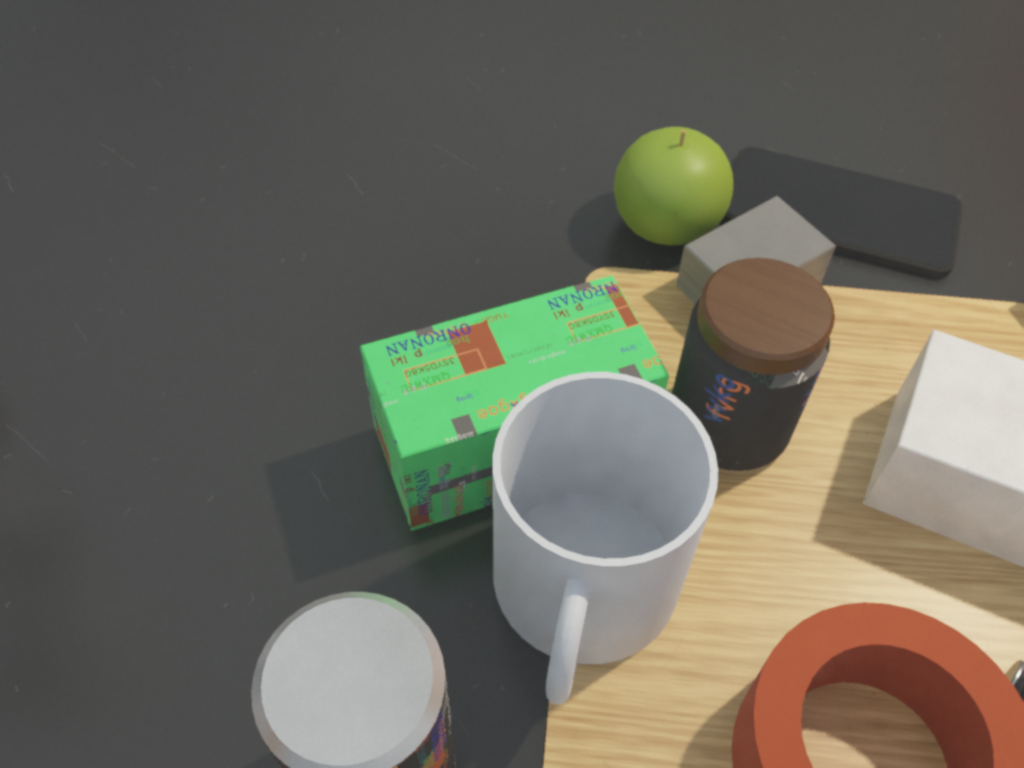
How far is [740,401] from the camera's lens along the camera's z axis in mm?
479

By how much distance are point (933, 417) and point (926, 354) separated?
38 mm

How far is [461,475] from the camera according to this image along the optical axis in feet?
1.59

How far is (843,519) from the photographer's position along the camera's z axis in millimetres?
519

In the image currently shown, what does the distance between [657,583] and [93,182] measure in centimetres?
45.8

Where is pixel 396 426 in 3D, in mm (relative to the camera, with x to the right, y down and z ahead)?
(-52, 19, 463)

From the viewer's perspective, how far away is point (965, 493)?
0.48 meters

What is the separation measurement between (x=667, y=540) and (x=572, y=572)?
0.385 feet

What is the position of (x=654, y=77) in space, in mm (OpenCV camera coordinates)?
(101, -217, 722)

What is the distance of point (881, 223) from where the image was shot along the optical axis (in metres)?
0.63

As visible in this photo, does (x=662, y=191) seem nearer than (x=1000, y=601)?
No

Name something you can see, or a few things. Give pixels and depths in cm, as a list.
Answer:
- phone [854, 209]: 63.8 cm
- box [480, 380]: 47.8 cm

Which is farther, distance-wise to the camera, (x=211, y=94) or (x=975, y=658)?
(x=211, y=94)

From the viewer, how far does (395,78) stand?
718mm

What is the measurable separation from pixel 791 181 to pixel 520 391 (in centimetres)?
28.2

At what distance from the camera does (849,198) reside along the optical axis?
2.110ft

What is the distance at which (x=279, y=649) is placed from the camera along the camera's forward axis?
35.2 centimetres
